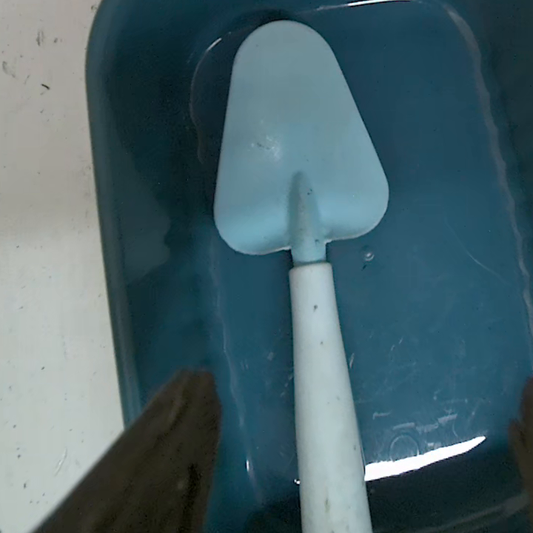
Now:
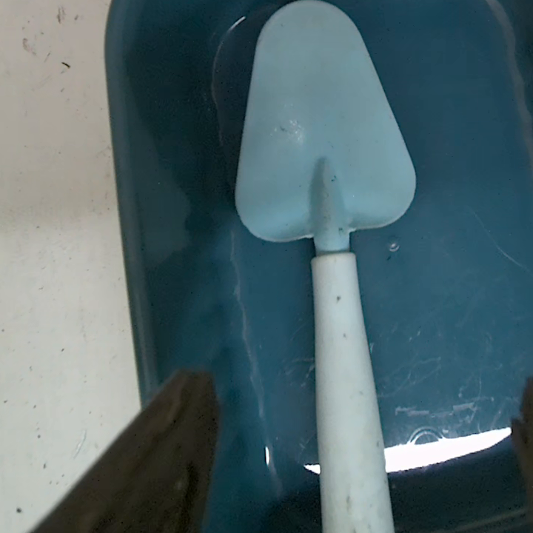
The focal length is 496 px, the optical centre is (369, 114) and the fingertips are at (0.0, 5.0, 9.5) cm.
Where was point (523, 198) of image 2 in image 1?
[491, 205]
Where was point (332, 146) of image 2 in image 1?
[307, 161]
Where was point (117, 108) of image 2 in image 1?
[98, 128]
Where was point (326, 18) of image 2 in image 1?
[300, 38]
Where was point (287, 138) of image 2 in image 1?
[264, 154]
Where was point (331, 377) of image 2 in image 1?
[309, 384]
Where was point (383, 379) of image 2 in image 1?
[360, 385]
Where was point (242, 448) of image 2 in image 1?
[224, 457]
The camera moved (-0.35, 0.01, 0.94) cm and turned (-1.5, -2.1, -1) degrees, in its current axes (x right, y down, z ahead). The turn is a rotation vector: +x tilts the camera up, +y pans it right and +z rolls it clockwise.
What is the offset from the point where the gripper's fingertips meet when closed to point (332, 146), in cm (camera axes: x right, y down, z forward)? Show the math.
Same point in image 1: (307, 161)
Lens distortion: small
Corrected for the turn = (307, 161) rotated by (1.5, 2.1, 1) degrees = (325, 147)
Disparity in x = 325 - 332 = -7 px, too small to triangulate
Estimated depth ≈ 20.5 cm
Right of the camera = (x - centre x) × depth / focal length = (332 - 369) × 20.5 / 496 = -1.5 cm
Down from the camera = (y - centre y) × depth / focal length = (146 - 114) × 20.5 / 496 = 1.3 cm
Offset = (right, down, depth) - fingertips = (-1.5, 1.3, 20.5) - (0.0, 5.0, 9.5) = (-1.5, -3.7, 11.0) cm
Between the fingers? no
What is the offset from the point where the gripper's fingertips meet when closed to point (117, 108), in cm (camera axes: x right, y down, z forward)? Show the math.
Same point in image 1: (98, 128)
Lens distortion: small
Corrected for the turn = (98, 128) rotated by (1.5, 2.1, 1) degrees = (121, 110)
Disparity in x = 121 - 117 = 4 px, too small to triangulate
Estimated depth ≈ 15.2 cm
Right of the camera = (x - centre x) × depth / focal length = (117 - 369) × 15.2 / 496 = -7.7 cm
Down from the camera = (y - centre y) × depth / focal length = (108 - 114) × 15.2 / 496 = -0.2 cm
Offset = (right, down, depth) - fingertips = (-7.7, -0.2, 15.2) - (0.0, 5.0, 9.5) = (-7.7, -5.2, 5.7) cm
Between the fingers? no
